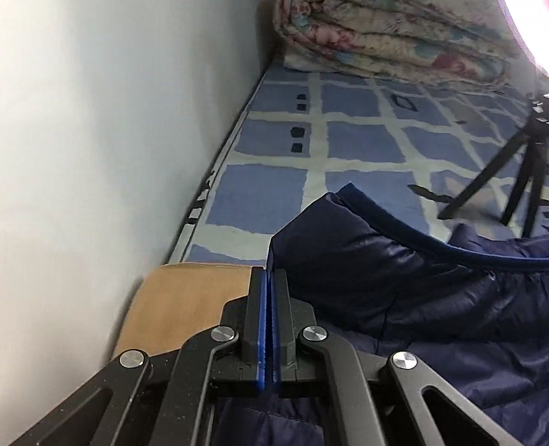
1. Estimate the camera's range to the point at (x=399, y=190). Round it. Write numbers in words.
Fourteen inches
2. I'd like to know which is nearer the camera: the point at (x=371, y=299) or the point at (x=437, y=22).
The point at (x=371, y=299)
3. What's the depth of the point at (x=257, y=183) in this frame? Round it. Write numbers in words.
Fifteen inches
4. What is the distance between the point at (x=399, y=190) and the point at (x=371, y=299), measured point to point? Round it. Write numbers in words.
Nine inches
5. What's the z-distance of the point at (x=46, y=75) from the camera? Round it. Write numbers in words.
Five inches
6. Of the point at (x=236, y=206) and the point at (x=119, y=71), which is a longer way from the camera?
The point at (x=236, y=206)
